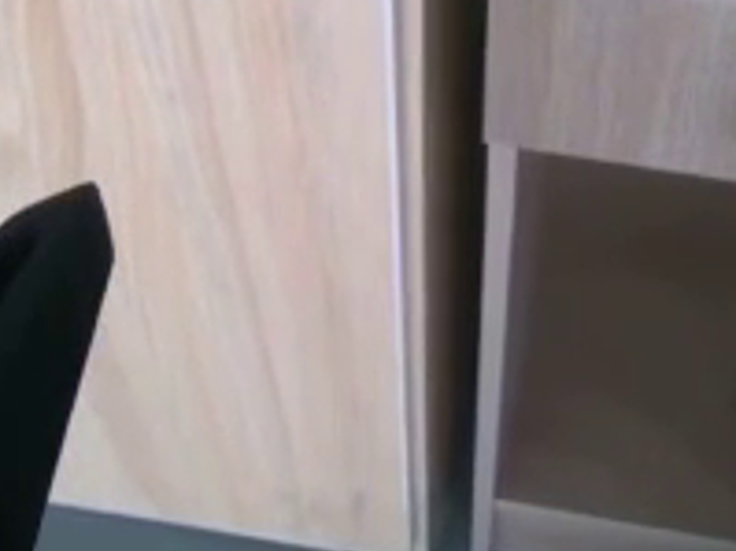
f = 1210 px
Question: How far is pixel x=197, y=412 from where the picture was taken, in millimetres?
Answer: 783 mm

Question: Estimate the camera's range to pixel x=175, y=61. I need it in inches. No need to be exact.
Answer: 21 in

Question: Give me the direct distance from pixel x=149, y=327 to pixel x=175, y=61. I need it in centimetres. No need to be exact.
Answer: 22 cm

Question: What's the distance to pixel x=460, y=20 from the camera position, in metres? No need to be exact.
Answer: 0.54 m

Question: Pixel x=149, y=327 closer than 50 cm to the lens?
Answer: Nope

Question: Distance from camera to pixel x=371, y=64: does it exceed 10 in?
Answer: Yep

